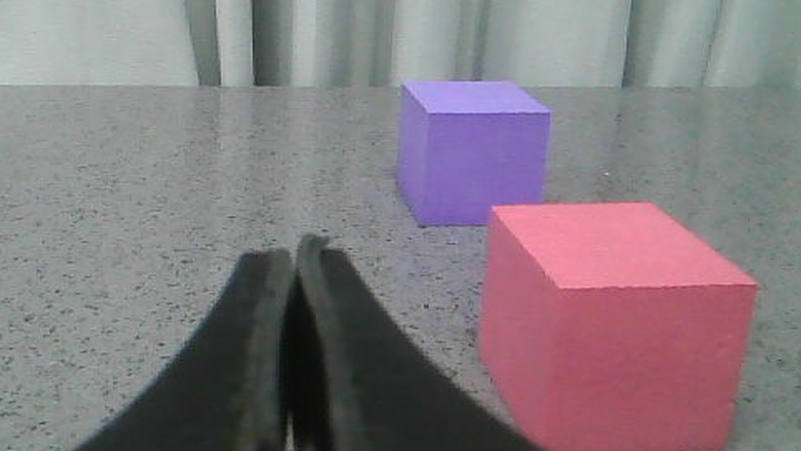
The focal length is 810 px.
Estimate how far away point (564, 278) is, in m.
0.238
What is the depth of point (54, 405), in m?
0.270
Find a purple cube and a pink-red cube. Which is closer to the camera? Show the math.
Purple cube: at (472, 147), depth ≈ 39.8 cm
Pink-red cube: at (614, 327), depth ≈ 23.7 cm
Comparison: 23.7 < 39.8
Closer: pink-red cube
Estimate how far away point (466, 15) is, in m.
0.696
